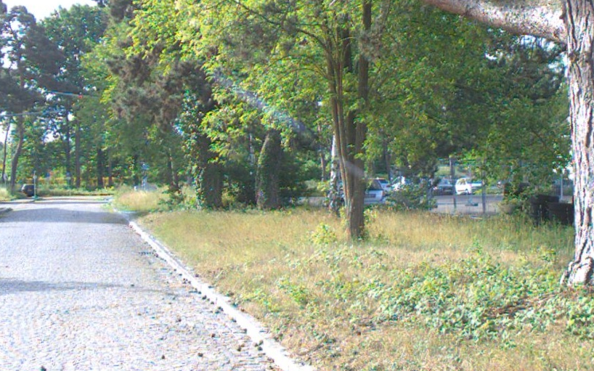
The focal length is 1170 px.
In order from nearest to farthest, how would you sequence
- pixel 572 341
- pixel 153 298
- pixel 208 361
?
1. pixel 572 341
2. pixel 208 361
3. pixel 153 298

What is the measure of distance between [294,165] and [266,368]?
36571 millimetres

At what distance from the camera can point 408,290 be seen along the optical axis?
12713mm

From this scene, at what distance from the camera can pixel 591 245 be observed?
34.2 feet

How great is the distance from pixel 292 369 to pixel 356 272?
5.24 m

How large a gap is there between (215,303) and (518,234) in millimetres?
8163

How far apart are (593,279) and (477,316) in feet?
4.55

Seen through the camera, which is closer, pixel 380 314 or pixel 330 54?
pixel 380 314

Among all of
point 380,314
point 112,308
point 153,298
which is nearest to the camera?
point 380,314

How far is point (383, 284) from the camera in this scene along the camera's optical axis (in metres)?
13.7

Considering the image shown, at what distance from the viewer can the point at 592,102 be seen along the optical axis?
409 inches

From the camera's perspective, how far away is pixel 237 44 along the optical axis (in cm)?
1964

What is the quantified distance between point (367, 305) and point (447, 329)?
248cm

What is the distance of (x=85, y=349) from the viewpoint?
11053mm

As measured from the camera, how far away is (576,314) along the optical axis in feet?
29.8

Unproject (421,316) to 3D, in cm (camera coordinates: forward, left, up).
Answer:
(1016, -108, -109)

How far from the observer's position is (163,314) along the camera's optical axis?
14.0m

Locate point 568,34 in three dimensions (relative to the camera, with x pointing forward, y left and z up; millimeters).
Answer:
(10589, -2477, 1312)

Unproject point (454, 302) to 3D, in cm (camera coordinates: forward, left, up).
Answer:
(1126, -151, -108)

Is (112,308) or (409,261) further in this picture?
(409,261)

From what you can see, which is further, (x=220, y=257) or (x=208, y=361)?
(x=220, y=257)

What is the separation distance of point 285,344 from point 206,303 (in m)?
4.98

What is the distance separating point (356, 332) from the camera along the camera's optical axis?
10.2 meters
